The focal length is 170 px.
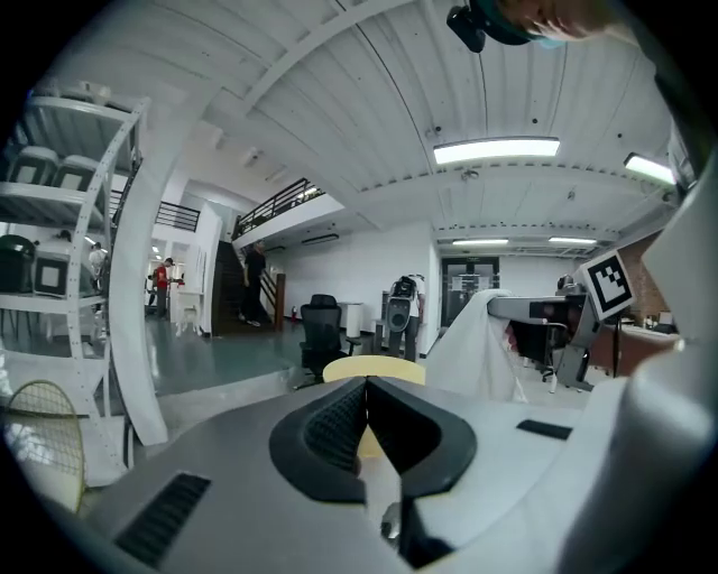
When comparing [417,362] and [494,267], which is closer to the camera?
[417,362]

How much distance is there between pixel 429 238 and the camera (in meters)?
3.20

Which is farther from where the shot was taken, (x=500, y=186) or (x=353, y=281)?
(x=353, y=281)

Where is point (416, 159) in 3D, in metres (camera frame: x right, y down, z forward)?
(0.683, -1.633, 1.758)

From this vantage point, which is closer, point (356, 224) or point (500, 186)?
point (500, 186)

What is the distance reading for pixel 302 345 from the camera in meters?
1.59

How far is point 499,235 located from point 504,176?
1989 millimetres

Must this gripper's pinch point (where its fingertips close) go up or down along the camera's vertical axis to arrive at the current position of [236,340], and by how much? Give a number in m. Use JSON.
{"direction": "down", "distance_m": 0.792}

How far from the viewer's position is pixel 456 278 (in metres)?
4.75

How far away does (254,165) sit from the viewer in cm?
508.6

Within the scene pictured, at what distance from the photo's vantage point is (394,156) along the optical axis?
1753mm

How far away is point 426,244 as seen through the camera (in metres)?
3.21

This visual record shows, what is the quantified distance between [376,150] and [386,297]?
258.9 centimetres

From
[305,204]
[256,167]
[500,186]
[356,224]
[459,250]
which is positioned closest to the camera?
[500,186]

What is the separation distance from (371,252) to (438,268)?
183.6 cm

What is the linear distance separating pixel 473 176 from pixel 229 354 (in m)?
3.58

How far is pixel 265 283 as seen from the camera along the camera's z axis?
3.98 meters

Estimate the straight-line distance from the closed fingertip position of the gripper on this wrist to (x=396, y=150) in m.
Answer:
2.34

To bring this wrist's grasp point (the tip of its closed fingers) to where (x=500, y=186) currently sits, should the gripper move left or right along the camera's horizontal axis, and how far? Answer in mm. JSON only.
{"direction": "right", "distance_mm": 2029}

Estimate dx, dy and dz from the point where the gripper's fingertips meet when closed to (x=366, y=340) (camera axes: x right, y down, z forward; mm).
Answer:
(78, 970, 3242)

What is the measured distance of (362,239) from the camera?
13.053 feet

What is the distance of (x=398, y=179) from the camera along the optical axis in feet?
7.25

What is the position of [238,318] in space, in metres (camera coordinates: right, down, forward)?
(-2.658, 0.626, 3.148)

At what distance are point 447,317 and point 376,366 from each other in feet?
15.17

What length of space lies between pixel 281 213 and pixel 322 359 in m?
3.76

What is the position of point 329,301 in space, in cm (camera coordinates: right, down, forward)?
(-39.9, 13.6, 203.7)

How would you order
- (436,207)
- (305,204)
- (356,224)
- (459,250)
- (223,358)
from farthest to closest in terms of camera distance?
(459,250) → (356,224) → (305,204) → (436,207) → (223,358)
